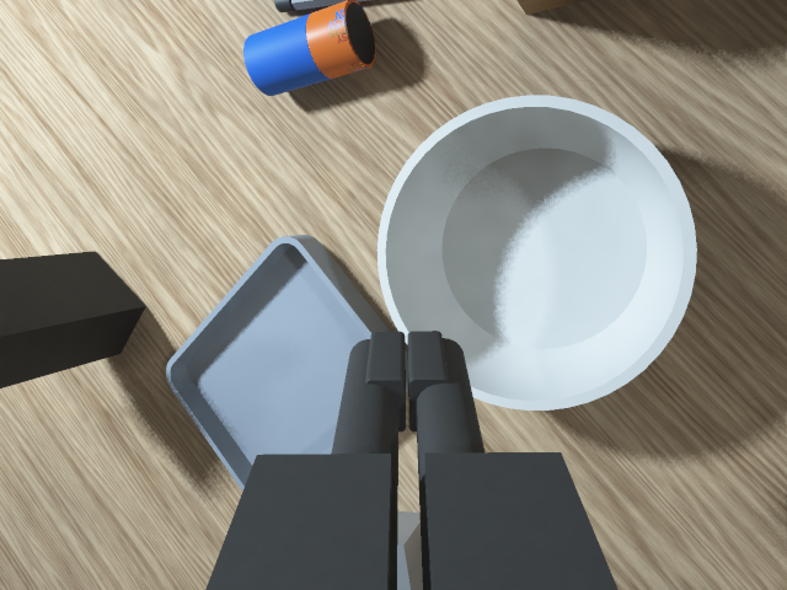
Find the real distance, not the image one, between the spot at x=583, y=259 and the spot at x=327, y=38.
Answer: 13.1 cm.
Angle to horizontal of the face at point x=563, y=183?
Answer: 0 deg.
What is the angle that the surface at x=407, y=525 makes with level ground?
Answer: 90 deg.
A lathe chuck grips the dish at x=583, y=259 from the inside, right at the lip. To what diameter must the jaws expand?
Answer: 9.9 cm.
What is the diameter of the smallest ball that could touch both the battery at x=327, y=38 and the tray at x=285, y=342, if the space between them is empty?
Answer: 6.2 cm.
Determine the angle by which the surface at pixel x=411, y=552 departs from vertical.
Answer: 1 deg.
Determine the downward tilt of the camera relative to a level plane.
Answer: 64 deg.
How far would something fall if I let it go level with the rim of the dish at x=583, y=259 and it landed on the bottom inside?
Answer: 3.5 cm.
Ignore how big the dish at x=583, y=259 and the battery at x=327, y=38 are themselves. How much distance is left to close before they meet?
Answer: 5.0 cm.
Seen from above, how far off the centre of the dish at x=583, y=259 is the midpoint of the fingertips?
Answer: 2.7 cm.
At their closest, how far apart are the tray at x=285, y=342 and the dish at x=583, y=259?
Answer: 2.3 cm.
